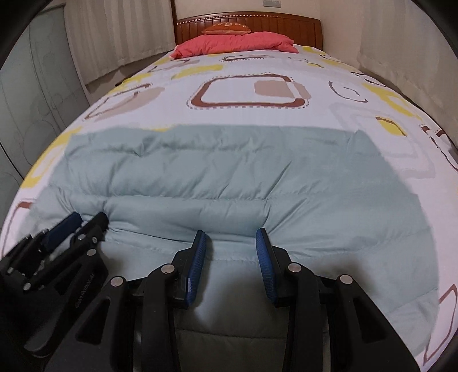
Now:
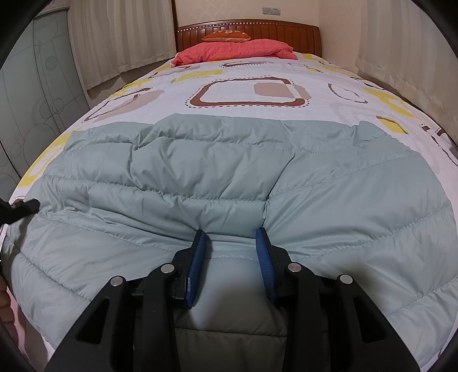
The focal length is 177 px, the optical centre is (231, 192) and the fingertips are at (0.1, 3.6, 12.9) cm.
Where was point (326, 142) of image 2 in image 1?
[323, 148]
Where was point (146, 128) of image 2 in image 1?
[149, 137]
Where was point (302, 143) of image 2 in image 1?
[300, 149]
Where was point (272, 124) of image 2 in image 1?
[270, 131]
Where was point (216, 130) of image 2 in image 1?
[216, 139]
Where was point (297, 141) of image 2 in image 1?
[294, 147]
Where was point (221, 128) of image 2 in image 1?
[220, 137]
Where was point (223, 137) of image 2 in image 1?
[222, 145]
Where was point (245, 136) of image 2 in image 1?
[244, 144]
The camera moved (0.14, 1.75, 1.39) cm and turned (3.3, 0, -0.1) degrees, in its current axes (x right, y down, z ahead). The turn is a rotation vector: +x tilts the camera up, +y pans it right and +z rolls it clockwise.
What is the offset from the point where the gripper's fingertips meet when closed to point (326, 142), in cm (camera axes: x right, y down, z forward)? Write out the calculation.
Match in image 1: (323, 148)
Lens distortion: too large to triangulate
Depth by eye ≈ 14.0 cm
Right of the camera ≈ 8.7 cm
Down from the camera ≈ -4.6 cm
Offset = (right, down, depth) - fingertips = (8.7, -4.6, 14.0) - (0.1, 3.6, 12.9) = (8.6, -8.2, 1.1) cm
Would closing now pinch that exact spot? no
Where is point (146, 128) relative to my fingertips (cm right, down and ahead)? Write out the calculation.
Match in image 1: (149, 137)
Lens distortion: too large to triangulate
Depth by eye ≈ 13.6 cm
Right of the camera ≈ -7.5 cm
Down from the camera ≈ -5.7 cm
Offset = (right, down, depth) - fingertips = (-7.5, -5.7, 13.6) - (0.1, 3.6, 12.9) = (-7.6, -9.3, 0.7) cm
Would closing now pinch that exact spot? no
